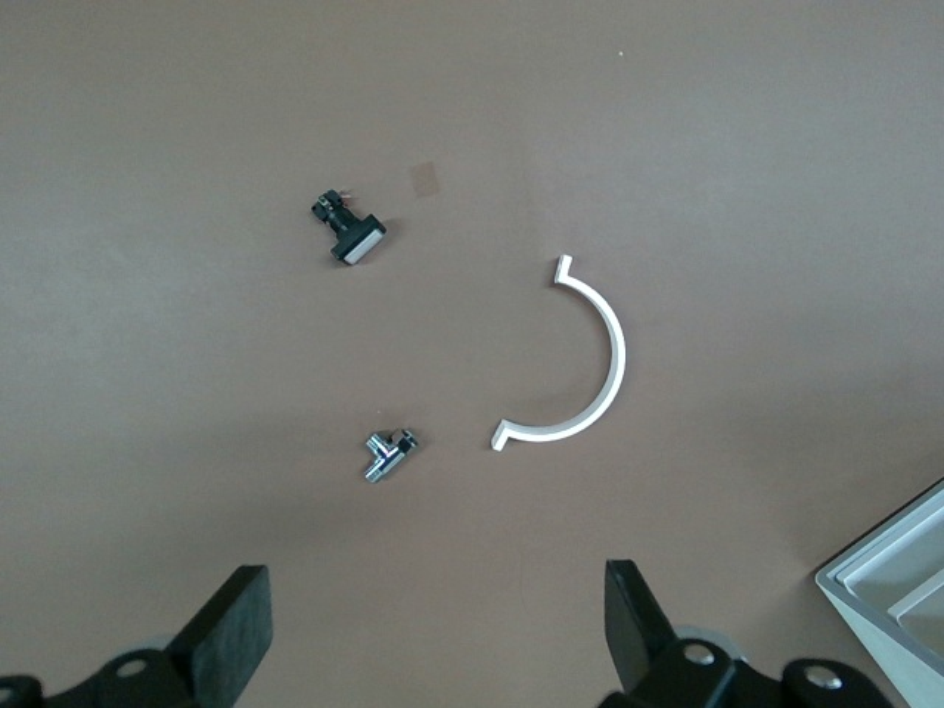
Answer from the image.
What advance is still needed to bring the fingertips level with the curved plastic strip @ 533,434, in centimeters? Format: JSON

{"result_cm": 38.3}

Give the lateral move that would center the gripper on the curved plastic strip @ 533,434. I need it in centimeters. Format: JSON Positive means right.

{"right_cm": 6.4}

